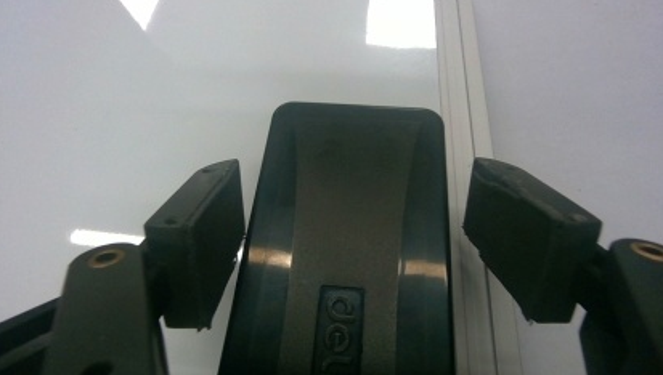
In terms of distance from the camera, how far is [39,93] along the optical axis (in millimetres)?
164

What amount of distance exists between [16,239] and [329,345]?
5.20 inches

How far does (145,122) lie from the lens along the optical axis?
0.507ft

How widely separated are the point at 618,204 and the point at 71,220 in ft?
0.691

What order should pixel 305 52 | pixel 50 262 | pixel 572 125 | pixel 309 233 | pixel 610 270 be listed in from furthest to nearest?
pixel 305 52
pixel 572 125
pixel 50 262
pixel 309 233
pixel 610 270

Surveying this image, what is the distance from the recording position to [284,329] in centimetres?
7.9

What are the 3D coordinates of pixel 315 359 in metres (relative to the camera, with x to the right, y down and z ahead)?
(-0.003, 0.037, 0.076)

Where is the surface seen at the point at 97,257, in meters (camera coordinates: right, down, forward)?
(-0.043, 0.013, 0.064)

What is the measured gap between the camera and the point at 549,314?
0.072 meters

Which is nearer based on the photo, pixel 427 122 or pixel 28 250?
pixel 427 122

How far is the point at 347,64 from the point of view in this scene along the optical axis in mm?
166

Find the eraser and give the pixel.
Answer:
(352, 234)

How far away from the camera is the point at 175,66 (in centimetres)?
16.9

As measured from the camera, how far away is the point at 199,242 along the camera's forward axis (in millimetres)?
69

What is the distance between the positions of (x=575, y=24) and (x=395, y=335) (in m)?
0.187

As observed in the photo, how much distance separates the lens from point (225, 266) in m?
0.083

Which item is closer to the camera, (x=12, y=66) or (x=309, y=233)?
(x=309, y=233)

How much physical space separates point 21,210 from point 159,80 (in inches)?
3.08
